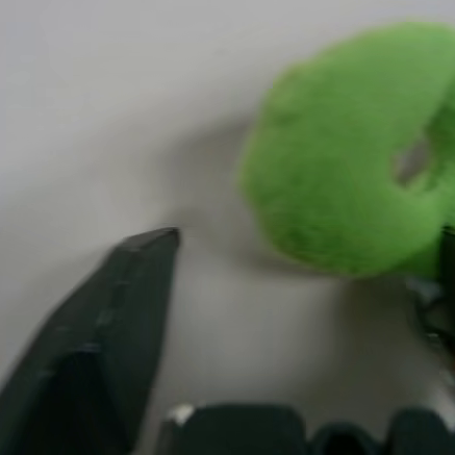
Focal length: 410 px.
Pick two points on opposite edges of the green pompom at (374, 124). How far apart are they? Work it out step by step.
Physical size ≈ 5.2 cm
Endpoints: (337, 45), (436, 253)
Apparent size = sqrt((436 - 337)^2 + (253 - 45)^2) = 230 px
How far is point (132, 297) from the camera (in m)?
0.071
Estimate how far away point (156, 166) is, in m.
0.111
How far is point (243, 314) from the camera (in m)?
0.101
